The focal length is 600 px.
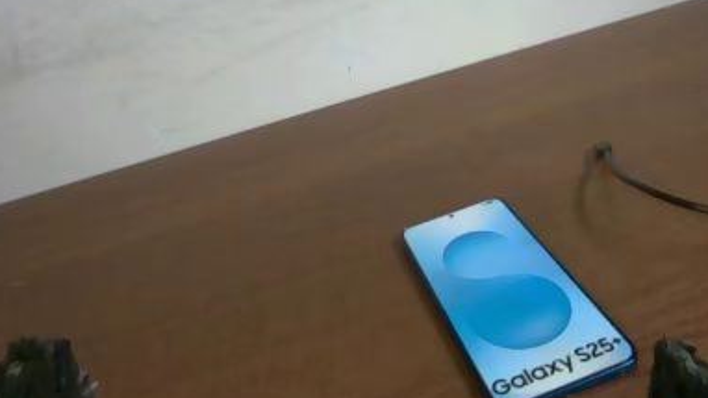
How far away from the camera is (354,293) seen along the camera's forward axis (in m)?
0.377

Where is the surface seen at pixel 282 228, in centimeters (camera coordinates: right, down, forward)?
(-5.3, 2.2, 45.8)

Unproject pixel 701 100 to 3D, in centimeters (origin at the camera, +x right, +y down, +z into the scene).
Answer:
(28.4, -8.0, 47.6)

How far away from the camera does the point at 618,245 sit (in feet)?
1.181

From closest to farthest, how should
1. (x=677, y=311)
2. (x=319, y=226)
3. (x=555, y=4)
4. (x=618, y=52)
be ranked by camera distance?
(x=677, y=311), (x=319, y=226), (x=618, y=52), (x=555, y=4)

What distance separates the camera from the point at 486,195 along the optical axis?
43.3cm

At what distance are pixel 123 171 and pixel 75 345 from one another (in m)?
0.245

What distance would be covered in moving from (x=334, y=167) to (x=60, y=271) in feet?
0.753

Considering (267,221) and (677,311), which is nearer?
(677,311)

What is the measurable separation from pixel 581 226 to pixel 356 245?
149 mm

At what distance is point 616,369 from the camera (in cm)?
28.3

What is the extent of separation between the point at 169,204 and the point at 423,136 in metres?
0.229

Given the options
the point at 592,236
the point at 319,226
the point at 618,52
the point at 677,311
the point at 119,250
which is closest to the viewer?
the point at 677,311

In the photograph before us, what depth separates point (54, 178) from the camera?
0.602 m

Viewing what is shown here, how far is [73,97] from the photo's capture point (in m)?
0.568

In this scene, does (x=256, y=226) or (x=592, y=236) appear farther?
(x=256, y=226)

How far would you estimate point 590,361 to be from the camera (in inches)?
11.33

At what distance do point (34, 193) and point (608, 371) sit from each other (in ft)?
1.803

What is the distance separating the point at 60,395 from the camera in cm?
9.3

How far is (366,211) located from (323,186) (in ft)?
0.197

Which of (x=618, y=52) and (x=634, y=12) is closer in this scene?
(x=618, y=52)

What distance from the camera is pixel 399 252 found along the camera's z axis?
400 mm

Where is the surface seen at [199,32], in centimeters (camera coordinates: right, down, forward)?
(-14.5, -15.8, 56.4)
